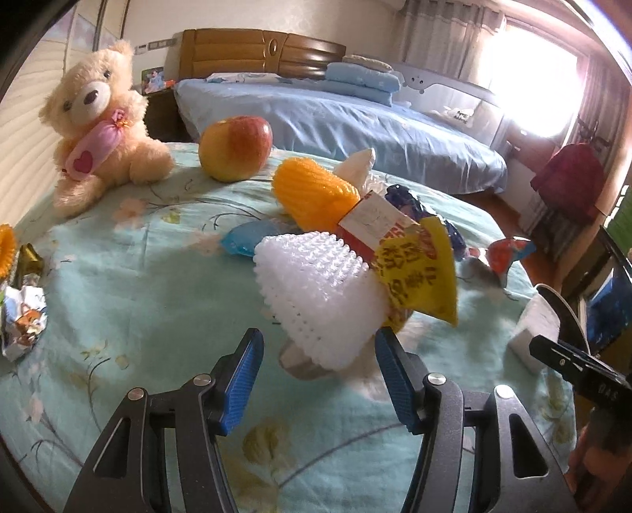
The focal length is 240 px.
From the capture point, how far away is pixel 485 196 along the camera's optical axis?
1277mm

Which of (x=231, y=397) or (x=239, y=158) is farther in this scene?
(x=239, y=158)

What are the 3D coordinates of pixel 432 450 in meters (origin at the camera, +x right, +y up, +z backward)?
(0.029, -0.047, -0.045)

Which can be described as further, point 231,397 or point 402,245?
point 402,245

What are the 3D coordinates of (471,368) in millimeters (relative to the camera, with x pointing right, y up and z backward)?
(118, -76, -152)

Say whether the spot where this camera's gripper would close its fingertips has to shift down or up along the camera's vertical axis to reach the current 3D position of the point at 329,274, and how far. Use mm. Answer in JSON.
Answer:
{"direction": "up", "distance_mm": 33}

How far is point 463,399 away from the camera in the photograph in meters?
0.062

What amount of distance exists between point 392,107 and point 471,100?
27.05 inches

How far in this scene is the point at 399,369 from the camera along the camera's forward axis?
3.24 inches

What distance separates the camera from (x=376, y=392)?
13.2 cm

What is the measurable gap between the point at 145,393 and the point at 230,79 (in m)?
2.041

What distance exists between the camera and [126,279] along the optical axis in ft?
0.488

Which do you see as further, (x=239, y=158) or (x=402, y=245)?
(x=239, y=158)

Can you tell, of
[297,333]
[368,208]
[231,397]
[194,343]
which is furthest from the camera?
[368,208]

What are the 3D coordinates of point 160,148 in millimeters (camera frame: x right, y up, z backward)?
(-205, 157, -235)

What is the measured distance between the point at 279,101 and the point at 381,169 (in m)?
0.288

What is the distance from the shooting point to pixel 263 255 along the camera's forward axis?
0.114 metres

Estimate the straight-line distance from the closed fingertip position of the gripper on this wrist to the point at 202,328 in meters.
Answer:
0.076

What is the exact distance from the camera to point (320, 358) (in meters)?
0.106

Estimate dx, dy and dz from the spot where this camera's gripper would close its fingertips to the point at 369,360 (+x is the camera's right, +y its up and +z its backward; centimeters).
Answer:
(3.2, -2.3, -1.6)

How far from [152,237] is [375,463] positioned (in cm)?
24.6

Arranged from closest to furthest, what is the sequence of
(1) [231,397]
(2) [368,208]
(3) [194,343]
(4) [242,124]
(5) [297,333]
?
(1) [231,397]
(5) [297,333]
(3) [194,343]
(2) [368,208]
(4) [242,124]

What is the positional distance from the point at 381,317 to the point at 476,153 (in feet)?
4.064

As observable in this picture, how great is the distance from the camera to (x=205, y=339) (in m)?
0.137

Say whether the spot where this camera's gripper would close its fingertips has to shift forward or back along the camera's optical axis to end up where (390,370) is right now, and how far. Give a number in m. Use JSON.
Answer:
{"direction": "back", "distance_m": 0.039}

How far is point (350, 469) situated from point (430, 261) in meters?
0.121

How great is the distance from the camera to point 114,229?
0.596 feet
